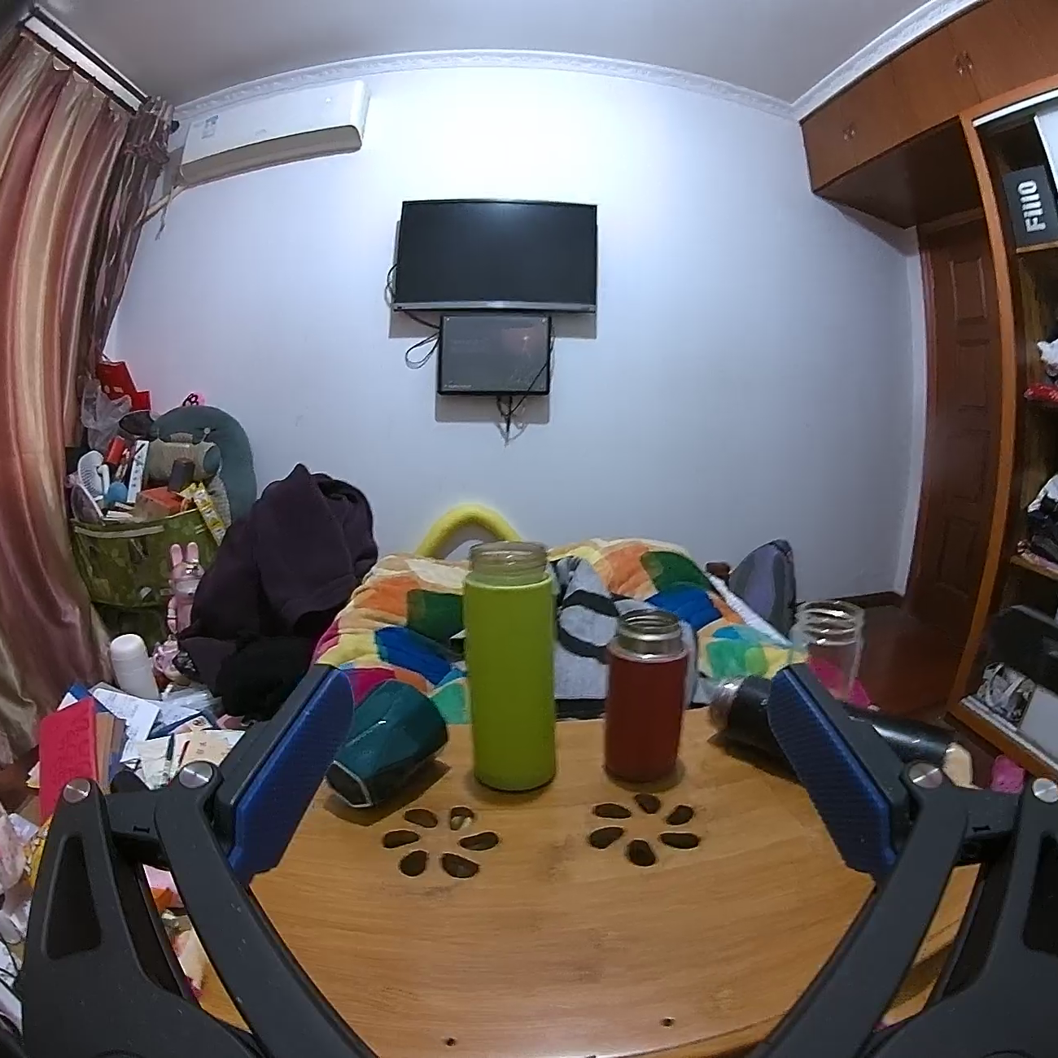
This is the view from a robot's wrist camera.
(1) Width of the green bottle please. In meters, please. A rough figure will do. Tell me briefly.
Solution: Maybe 0.06 m.
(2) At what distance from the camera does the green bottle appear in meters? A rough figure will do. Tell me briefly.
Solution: I'd estimate 0.31 m.
